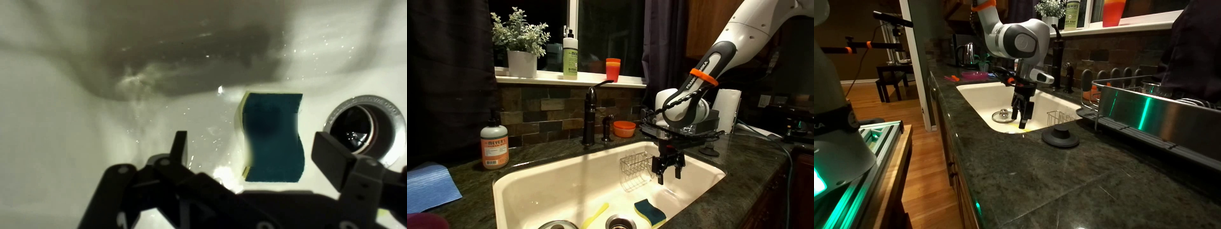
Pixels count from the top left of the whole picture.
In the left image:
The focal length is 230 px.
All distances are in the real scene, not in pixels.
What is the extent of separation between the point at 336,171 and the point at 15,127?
222 millimetres

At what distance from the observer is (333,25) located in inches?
11.11

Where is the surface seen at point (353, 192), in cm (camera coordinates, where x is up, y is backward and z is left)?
(-2.9, -8.6, -5.5)

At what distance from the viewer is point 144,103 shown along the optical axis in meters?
0.301

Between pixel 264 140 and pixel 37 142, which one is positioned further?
pixel 264 140

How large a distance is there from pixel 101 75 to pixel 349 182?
0.272 meters

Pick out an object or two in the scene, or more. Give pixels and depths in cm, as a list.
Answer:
- drain (365, 123): 32.1 cm

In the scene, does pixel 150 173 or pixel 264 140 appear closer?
pixel 150 173

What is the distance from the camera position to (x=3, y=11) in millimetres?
170

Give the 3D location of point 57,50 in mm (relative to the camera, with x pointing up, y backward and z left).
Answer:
(61, -221, 139)

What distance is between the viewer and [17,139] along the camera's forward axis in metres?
0.177

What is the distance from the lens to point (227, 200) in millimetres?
82

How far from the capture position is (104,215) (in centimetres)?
8.1

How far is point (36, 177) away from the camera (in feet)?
0.633

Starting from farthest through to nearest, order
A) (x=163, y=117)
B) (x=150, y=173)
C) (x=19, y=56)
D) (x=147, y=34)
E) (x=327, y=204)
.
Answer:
(x=163, y=117) → (x=147, y=34) → (x=19, y=56) → (x=150, y=173) → (x=327, y=204)

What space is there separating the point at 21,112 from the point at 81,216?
0.125m

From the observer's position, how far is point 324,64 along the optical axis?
29.5cm

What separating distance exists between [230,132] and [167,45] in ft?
0.453
